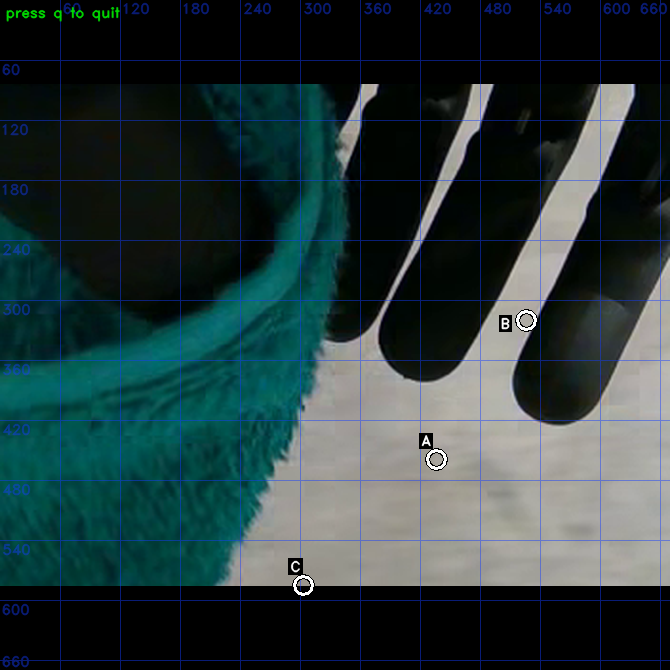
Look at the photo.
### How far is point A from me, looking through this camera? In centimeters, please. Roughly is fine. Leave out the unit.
58

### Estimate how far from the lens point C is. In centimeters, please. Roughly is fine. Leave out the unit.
55

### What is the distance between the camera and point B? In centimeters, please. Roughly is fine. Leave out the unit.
61

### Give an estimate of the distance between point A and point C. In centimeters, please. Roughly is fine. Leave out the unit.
14

